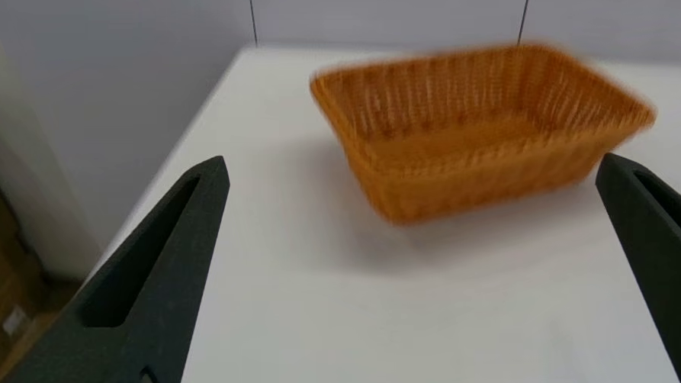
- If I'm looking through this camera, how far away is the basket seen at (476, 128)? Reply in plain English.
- The distance from the camera to the basket seen at (476, 128) is 56 centimetres.
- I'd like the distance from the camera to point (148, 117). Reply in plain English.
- The estimated depth of point (148, 117) from the camera is 88 centimetres.
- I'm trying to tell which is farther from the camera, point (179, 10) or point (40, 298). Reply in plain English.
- Seen from the camera, of point (179, 10) and point (40, 298) the further one is point (40, 298).
